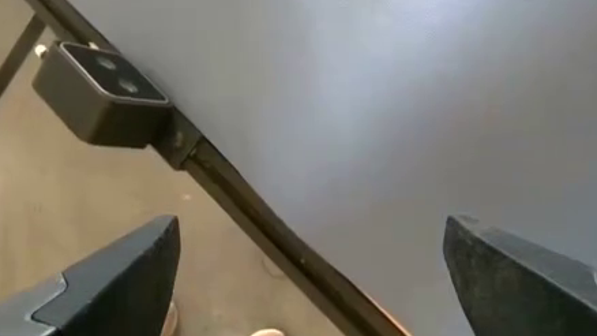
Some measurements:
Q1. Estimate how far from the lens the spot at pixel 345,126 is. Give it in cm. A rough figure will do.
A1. I'd estimate 21 cm.

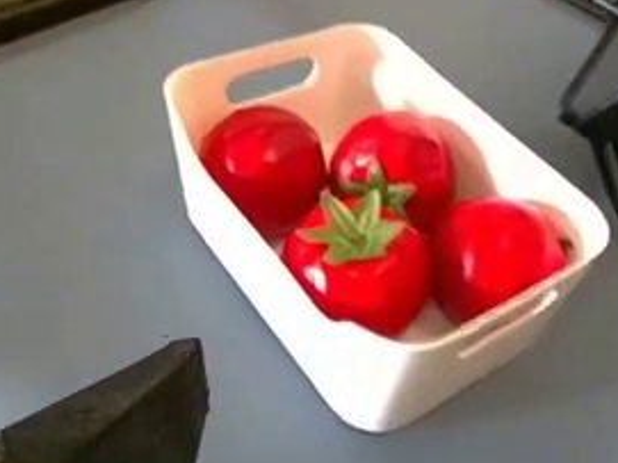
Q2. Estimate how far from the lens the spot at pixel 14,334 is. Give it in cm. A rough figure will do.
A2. I'd estimate 35 cm.

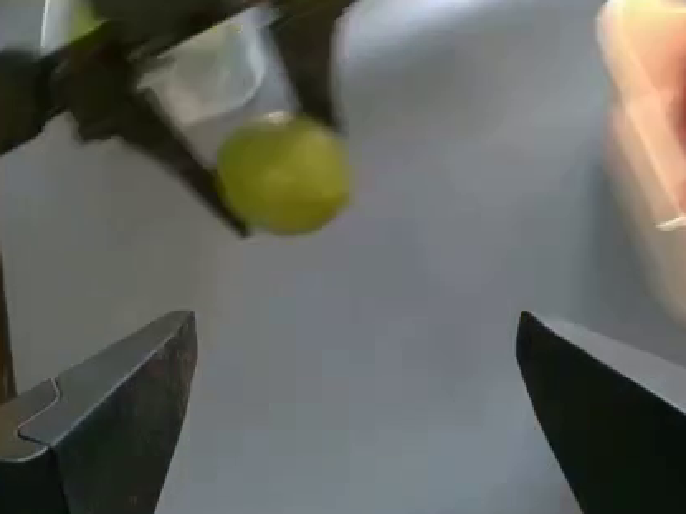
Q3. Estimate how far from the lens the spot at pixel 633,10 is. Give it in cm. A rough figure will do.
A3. I'd estimate 22 cm.

